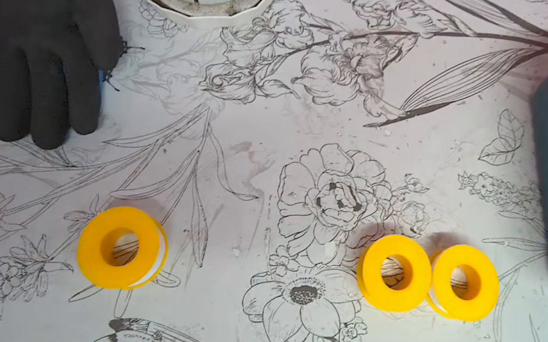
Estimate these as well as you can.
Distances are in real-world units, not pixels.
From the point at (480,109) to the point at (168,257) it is 32.5 centimetres.
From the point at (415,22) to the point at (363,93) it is 10.3 centimetres.
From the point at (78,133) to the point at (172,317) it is 16.4 centimetres.
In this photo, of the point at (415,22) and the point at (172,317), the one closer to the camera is the point at (172,317).
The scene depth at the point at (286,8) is 39.6 centimetres.
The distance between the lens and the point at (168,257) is 32.5 centimetres.
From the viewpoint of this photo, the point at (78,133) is 34.5 centimetres away.
